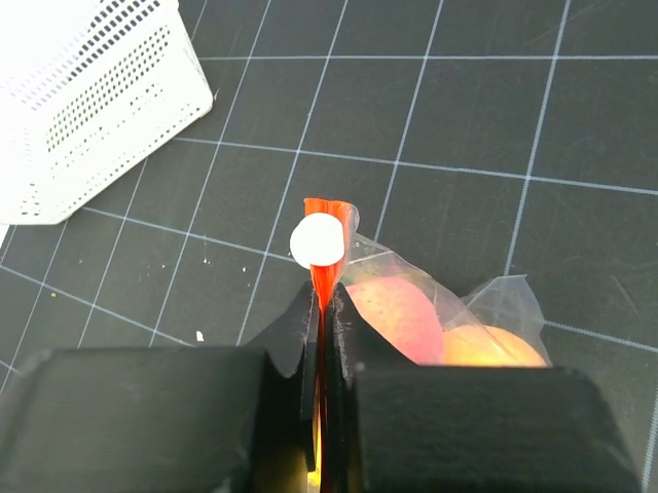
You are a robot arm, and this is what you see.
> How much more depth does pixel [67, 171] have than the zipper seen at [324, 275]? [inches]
Something like 12.1 inches.
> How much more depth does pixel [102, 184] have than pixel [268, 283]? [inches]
Something like 4.0 inches.
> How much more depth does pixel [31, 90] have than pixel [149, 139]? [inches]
Something like 4.2 inches.
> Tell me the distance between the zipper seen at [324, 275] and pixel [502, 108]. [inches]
Roughly 11.4 inches.
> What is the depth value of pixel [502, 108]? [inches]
13.2 inches from the camera.
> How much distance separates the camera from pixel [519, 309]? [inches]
I'd say 11.6 inches.
